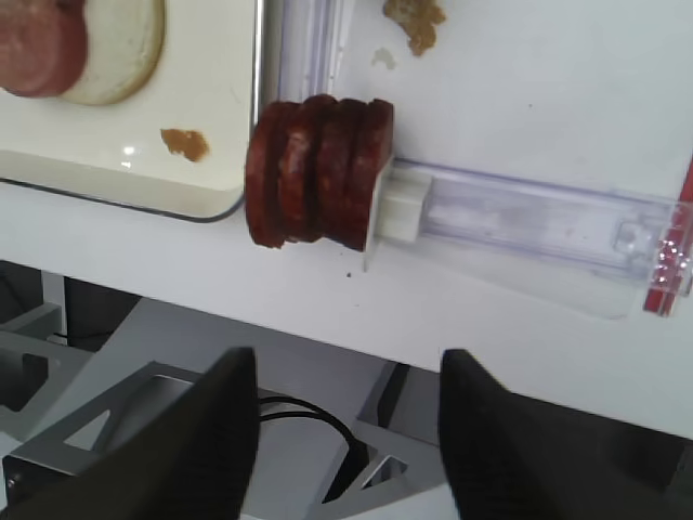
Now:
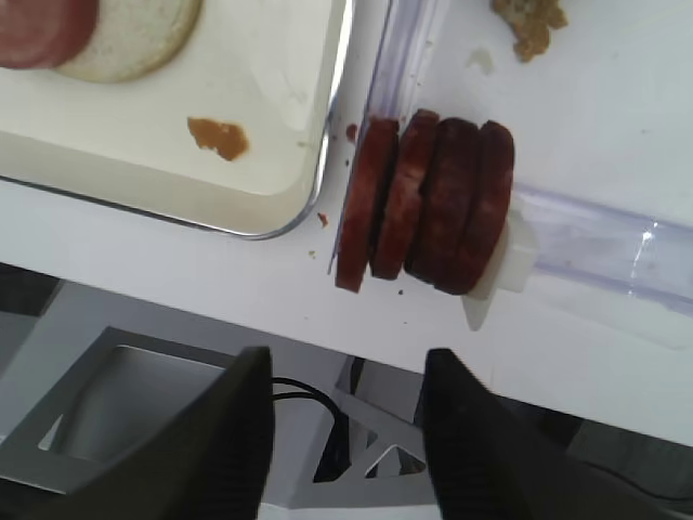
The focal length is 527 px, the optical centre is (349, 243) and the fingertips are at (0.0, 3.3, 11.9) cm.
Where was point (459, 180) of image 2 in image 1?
[339, 141]
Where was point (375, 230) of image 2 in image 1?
[271, 186]
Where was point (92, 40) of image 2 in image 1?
[85, 71]
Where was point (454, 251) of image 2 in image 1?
[342, 202]
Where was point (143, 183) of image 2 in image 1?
[126, 184]
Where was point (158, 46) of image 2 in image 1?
[131, 70]
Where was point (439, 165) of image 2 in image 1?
[322, 130]
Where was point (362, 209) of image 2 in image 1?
[258, 167]
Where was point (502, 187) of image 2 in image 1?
[373, 144]
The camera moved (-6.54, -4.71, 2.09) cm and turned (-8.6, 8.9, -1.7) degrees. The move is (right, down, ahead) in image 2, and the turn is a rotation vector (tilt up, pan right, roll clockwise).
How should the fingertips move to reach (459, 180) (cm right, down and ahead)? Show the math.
Match in image 1: (339, 141)
Lens distortion: small
With the camera's turn undone = (339, 141) rotated by (8.6, -8.9, 1.7) degrees = (258, 52)
Parallax in x = 258 − 459 = -201 px
Pixels from centre = 258 − 349 = -91 px
Depth = (focal length × move right − pixels from centre × move ahead) ÷ parallax = (527 × (-6.54) − (-91) × 2.09) ÷ (-201) = (-3446.58 − (-190.19)) ÷ (-201) = -3256.39 ÷ (-201) = 16.2 cm
Right of the camera = (x − centre x) × depth ÷ focal length = (459 − 349) × 16.2 ÷ 527 = 3.4 cm
Down from the camera = (y − centre y) × depth ÷ focal length = (180 − 243) × 16.2 ÷ 527 = -1.9 cm
Offset = (right, down, depth) − fingertips = (3.4, -1.9, 16.2) − (0.0, 3.3, 11.9) = (3.4, -5.2, 4.3) cm
Between the fingers? no
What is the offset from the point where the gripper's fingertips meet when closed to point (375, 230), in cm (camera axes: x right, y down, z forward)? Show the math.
Match in image 1: (271, 186)
Lens distortion: small
With the camera's turn undone = (271, 186) rotated by (8.6, -8.9, 1.7) degrees = (184, 96)
Parallax in x = 184 − 375 = -191 px
Pixels from centre = 184 − 349 = -165 px
Depth = (focal length × move right − pixels from centre × move ahead) ÷ parallax = (527 × (-6.54) − (-165) × 2.09) ÷ (-191) = (-3446.58 − (-344.85)) ÷ (-191) = -3101.73 ÷ (-191) = 16.2 cm
Right of the camera = (x − centre x) × depth ÷ focal length = (375 − 349) × 16.2 ÷ 527 = 0.8 cm
Down from the camera = (y − centre y) × depth ÷ focal length = (230 − 243) × 16.2 ÷ 527 = -0.4 cm
Offset = (right, down, depth) − fingertips = (0.8, -0.4, 16.2) − (0.0, 3.3, 11.9) = (0.8, -3.7, 4.3) cm
Between the fingers? no
